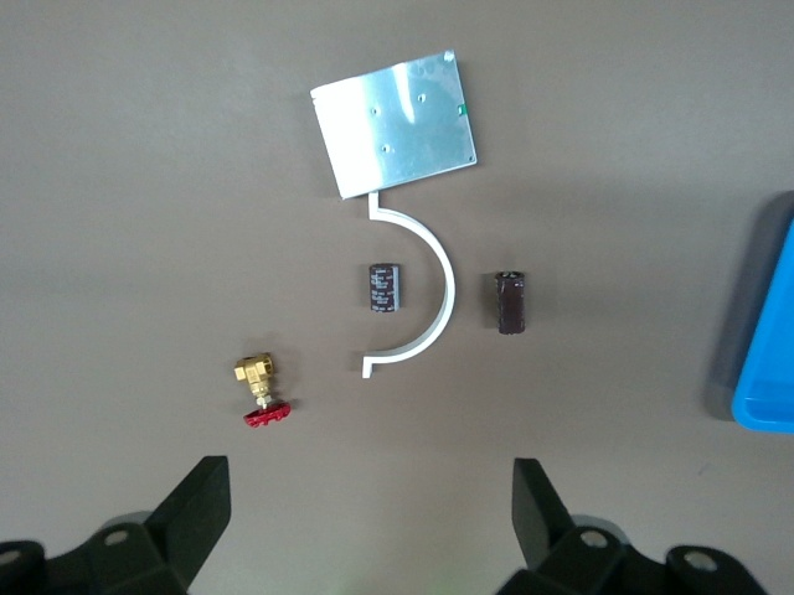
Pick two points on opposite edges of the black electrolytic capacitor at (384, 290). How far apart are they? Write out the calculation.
Actual size ~ 5.1 cm
Edges: (384, 263), (384, 312)
Size in pixels = 312 - 263 = 49 px
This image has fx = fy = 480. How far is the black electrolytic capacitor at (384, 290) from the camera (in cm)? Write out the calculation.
Depth = focal length * actual size / size in pixels = 480 * 5.1 / 49 = 50.0 cm
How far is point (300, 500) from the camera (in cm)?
60.2
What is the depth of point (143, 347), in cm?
54.0
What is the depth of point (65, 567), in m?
0.10
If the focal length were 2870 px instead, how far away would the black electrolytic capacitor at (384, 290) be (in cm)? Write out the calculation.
Depth = focal length * actual size / size in pixels = 2870 * 5.1 / 49 = 298.7 cm
